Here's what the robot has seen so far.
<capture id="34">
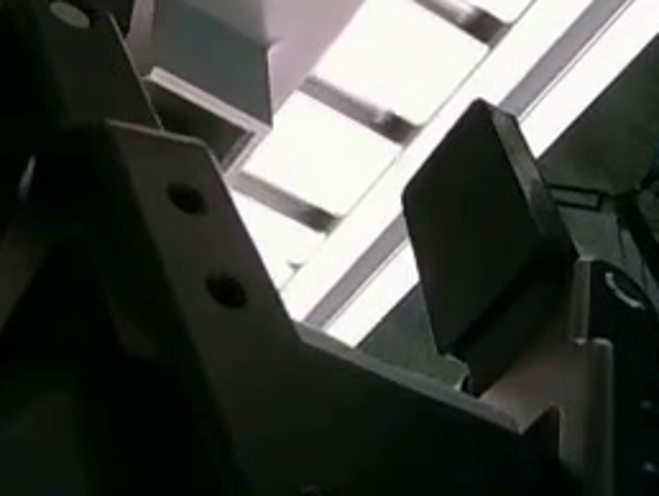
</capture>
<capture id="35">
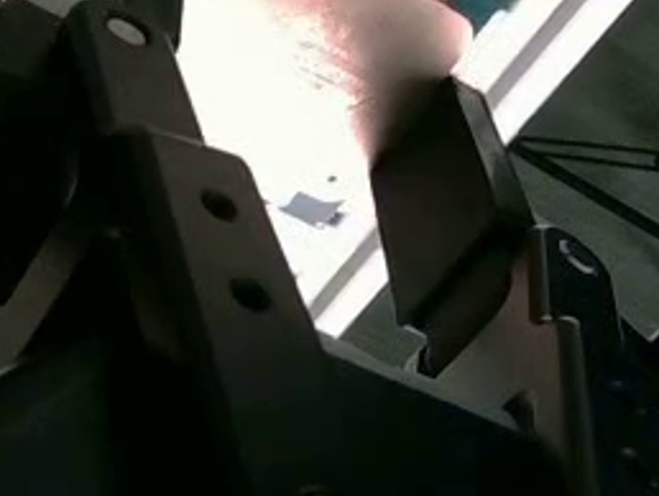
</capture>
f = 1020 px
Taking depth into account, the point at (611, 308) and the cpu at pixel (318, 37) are 6 centimeters apart.
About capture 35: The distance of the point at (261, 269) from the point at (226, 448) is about 2 centimeters.
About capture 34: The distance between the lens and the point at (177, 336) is 8 centimeters.
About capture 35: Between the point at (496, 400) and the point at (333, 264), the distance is 34 centimeters.
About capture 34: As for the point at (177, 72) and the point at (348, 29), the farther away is the point at (348, 29).
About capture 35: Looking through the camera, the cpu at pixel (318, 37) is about 14 centimeters away.
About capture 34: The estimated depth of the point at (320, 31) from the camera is 27 centimeters.
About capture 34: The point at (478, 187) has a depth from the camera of 15 centimeters.
